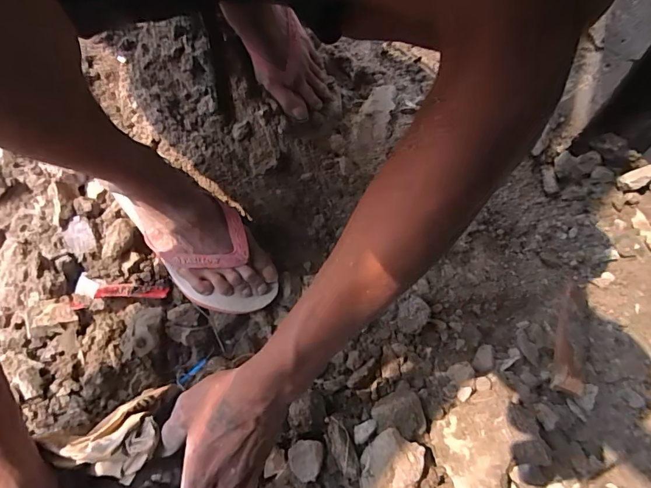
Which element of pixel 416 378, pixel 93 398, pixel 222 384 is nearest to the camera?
pixel 222 384

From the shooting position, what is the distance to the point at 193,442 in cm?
32.9

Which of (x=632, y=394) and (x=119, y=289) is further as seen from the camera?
(x=632, y=394)

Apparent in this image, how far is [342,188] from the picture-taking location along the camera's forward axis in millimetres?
613

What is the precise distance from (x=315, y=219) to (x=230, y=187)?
0.407 ft

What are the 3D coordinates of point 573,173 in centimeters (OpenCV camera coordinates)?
(39.6, -11.3, 68.5)

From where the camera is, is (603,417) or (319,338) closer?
(319,338)

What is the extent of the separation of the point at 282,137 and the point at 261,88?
0.075m

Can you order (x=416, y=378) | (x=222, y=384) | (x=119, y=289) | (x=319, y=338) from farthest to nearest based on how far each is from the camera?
(x=416, y=378), (x=119, y=289), (x=222, y=384), (x=319, y=338)

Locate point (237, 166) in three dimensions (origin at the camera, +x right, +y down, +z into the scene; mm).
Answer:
(-122, -107, 596)

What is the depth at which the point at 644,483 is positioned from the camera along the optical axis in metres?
0.529

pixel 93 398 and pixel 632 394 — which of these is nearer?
pixel 93 398

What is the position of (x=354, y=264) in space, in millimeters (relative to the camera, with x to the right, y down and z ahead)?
(17, 12, 257)

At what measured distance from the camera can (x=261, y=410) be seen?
12.62 inches

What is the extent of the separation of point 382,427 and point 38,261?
433 millimetres

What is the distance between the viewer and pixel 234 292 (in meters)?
0.502

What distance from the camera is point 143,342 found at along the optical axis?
463 mm

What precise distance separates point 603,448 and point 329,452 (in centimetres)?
34.5

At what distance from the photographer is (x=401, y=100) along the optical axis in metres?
0.665

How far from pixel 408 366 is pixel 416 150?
0.413m

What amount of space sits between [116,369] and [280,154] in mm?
340

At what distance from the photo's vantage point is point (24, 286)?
20.15 inches

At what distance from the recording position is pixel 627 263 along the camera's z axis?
0.643 meters
